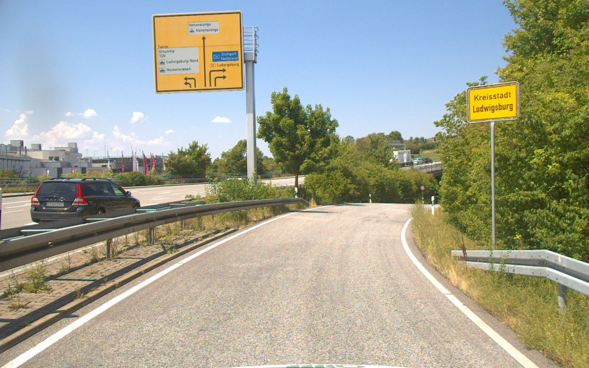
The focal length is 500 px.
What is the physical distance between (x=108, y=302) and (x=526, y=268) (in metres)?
5.33

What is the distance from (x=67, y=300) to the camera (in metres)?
5.83

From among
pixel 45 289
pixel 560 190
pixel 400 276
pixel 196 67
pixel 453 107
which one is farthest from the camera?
pixel 196 67

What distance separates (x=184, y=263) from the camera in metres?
8.97

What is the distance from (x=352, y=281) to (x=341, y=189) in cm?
3465

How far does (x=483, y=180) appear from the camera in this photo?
10.6 metres

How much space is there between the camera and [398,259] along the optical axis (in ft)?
33.4

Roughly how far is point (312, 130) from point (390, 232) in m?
19.0

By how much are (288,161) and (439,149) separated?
16900mm

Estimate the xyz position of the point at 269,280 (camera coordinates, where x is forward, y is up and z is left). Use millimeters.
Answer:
(7704, -1476, 467)

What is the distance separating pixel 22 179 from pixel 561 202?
163 feet

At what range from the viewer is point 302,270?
8.74 m

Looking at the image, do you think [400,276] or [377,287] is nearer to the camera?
[377,287]

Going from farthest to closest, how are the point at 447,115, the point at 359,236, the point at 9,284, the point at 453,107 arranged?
the point at 453,107, the point at 447,115, the point at 359,236, the point at 9,284

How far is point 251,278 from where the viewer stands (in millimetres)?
7785

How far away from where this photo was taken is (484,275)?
7427 millimetres

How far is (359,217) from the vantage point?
22.7 metres

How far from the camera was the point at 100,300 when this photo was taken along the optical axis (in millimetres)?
6169

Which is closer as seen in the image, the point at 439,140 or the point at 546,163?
the point at 546,163

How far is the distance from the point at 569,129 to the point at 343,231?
8.14 m

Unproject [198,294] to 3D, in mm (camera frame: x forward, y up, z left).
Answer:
(6664, -1462, 1351)

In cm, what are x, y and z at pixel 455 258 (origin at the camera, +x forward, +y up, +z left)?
(966, -145, -303)

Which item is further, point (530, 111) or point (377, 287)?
point (530, 111)
